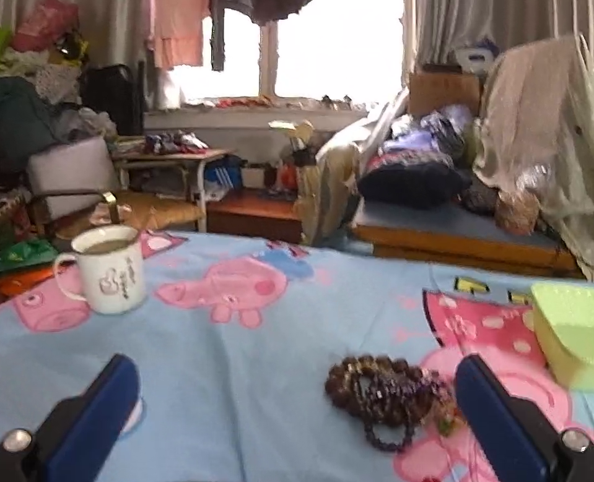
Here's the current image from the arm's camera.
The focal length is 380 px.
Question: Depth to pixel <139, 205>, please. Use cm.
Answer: I'd say 168.2 centimetres.

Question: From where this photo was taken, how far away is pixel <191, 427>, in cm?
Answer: It's about 27.6 centimetres away.

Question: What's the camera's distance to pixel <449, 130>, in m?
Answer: Looks like 1.137 metres.

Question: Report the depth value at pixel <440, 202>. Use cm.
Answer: About 74.7 centimetres.

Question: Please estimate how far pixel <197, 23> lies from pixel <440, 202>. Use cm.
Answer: Somewhere around 152.7 centimetres.

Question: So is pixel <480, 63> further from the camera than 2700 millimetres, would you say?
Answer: No.

